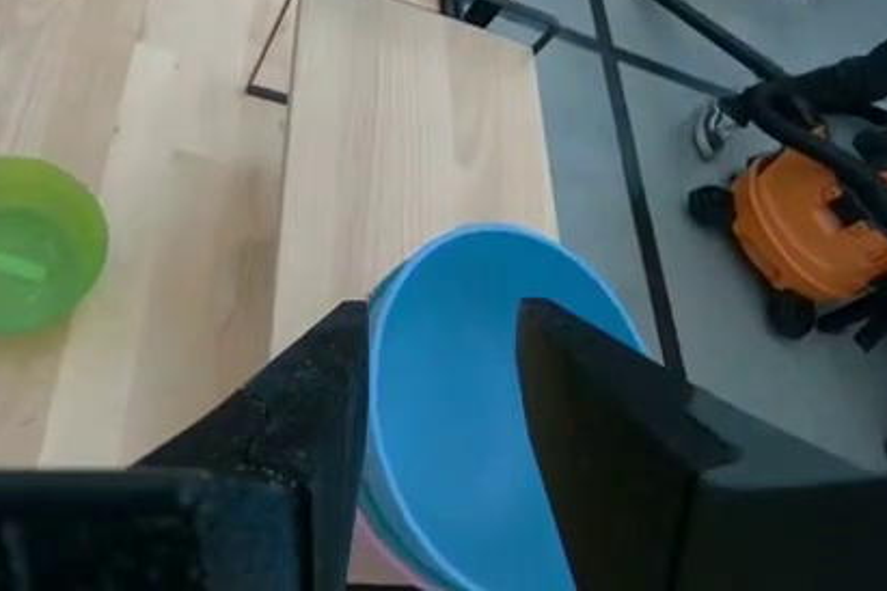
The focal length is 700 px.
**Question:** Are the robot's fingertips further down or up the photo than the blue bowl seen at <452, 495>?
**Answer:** up

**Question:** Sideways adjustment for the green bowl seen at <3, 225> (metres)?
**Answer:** left: 0.258

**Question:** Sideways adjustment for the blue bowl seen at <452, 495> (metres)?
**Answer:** right: 0.027

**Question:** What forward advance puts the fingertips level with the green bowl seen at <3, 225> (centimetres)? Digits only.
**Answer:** 34.4

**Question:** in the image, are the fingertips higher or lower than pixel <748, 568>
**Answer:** higher

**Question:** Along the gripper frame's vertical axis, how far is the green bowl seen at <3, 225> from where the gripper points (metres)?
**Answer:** down: 0.120

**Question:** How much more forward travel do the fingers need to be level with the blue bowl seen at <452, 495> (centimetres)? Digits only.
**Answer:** 15.2

